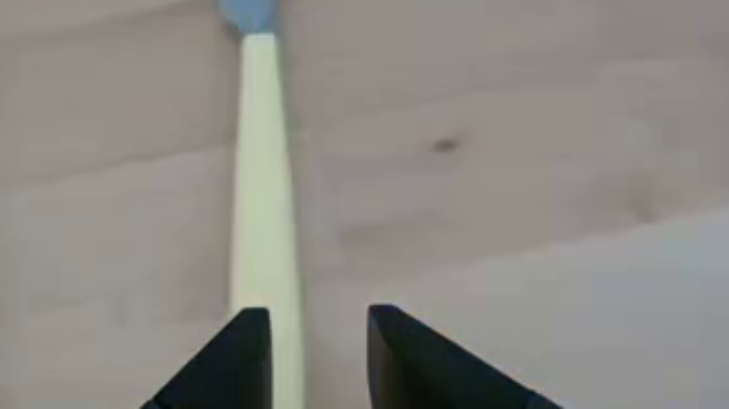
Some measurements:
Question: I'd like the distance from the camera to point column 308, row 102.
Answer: 21 cm.

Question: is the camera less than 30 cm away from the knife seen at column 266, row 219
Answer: Yes.

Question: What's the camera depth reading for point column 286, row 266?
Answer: 19 cm.

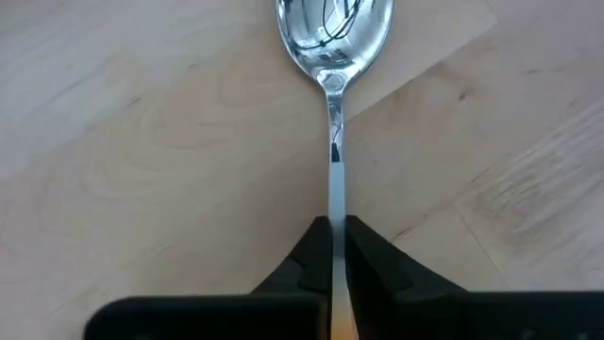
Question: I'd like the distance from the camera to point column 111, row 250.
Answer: 10 cm.

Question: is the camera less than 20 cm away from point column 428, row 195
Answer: Yes.

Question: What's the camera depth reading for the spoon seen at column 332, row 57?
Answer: 10 cm.

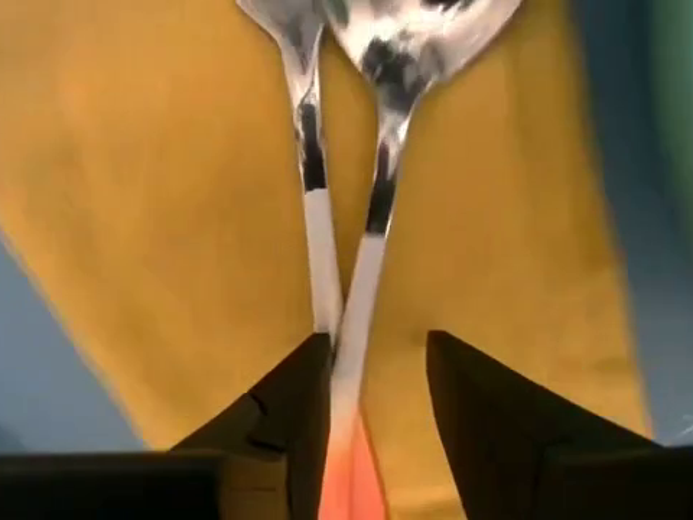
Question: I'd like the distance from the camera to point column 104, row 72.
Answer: 8 cm.

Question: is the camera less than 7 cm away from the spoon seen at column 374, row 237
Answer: No.

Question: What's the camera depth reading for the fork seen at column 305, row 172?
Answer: 9 cm.

